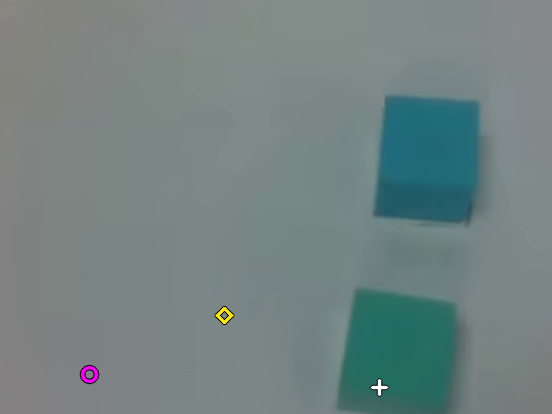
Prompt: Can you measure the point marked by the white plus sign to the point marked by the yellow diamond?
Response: 2.9 inches.

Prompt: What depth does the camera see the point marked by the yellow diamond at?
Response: 14.3 inches.

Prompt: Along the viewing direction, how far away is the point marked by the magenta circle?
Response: 13.9 inches.

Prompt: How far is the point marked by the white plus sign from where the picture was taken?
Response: 12.6 inches.

